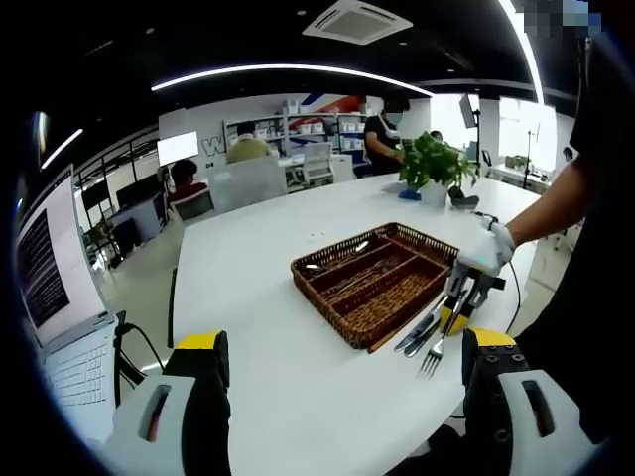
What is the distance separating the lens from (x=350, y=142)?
485.9 cm

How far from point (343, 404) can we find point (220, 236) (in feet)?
2.43

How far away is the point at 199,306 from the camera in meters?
0.40

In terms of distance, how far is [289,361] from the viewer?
11.62 inches

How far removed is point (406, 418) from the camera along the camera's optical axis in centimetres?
19.6

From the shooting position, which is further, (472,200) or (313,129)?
(313,129)

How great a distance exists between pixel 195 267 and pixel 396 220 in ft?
2.37

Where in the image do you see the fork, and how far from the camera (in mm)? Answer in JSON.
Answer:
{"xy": [433, 359], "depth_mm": 276}

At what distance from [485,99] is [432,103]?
1579mm

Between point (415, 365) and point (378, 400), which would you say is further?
point (415, 365)

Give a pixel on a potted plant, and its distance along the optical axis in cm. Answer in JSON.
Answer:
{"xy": [433, 164], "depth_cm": 76.6}

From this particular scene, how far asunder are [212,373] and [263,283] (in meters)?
0.44

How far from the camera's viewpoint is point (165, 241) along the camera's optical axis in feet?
8.96

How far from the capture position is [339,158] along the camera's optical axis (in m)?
3.08

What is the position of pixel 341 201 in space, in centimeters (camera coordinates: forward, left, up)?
(100.2, -2.0, 20.6)

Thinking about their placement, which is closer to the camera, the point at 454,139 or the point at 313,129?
the point at 454,139

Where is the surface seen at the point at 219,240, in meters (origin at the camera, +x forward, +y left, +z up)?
(0.708, 0.448, 0.015)

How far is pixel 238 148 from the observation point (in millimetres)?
1942

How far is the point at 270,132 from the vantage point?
15.429 ft
